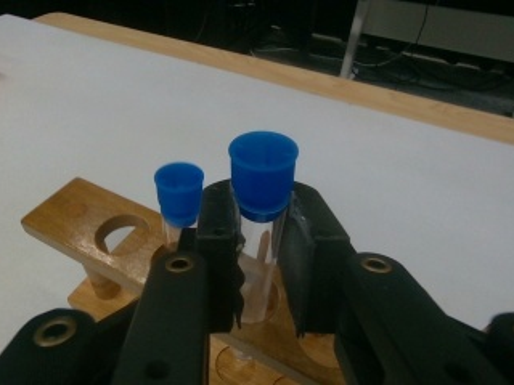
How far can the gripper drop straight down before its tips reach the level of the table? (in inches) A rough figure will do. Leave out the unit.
5
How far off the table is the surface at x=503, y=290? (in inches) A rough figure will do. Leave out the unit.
0
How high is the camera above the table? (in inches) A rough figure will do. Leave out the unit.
8
